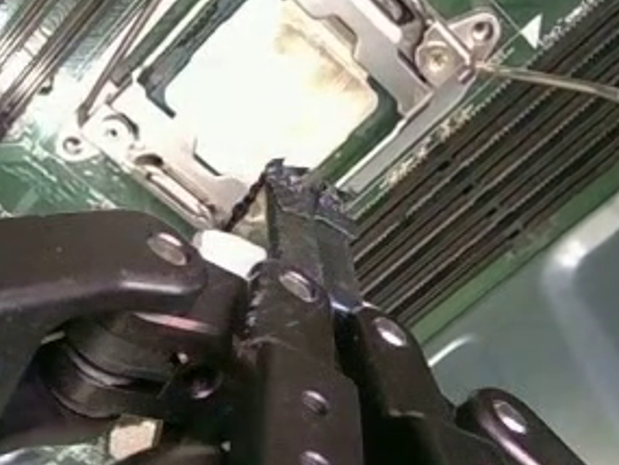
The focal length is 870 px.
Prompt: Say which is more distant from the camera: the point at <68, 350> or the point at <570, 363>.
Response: The point at <570, 363>

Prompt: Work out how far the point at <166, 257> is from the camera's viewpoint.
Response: Approximately 112 mm

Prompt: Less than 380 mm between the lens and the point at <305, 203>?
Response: Yes

